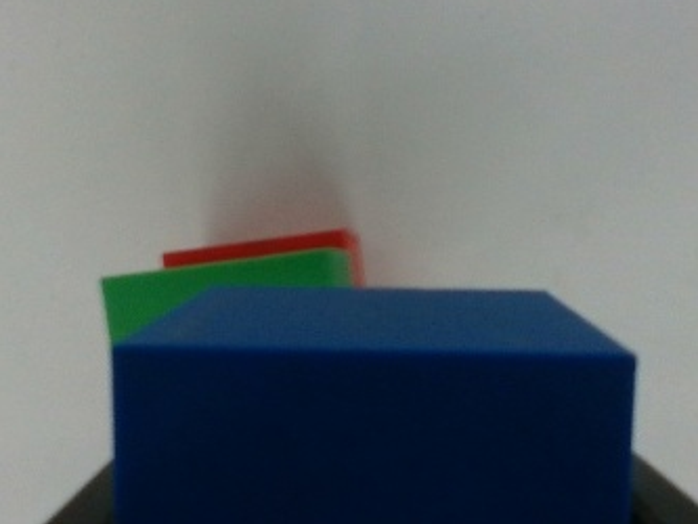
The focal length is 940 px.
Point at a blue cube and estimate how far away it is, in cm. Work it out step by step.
Pixel: (374, 478)
Edge pixels: (114, 482), (631, 482)
Span in pixels = 631 − 114 = 517 px
True span ≈ 5.5 cm
Depth = focal length × true span / span in pixels = 940 × 5.5 / 517 = 10.0 cm
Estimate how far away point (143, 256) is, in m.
0.286
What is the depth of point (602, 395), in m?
0.103
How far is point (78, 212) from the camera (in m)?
0.288
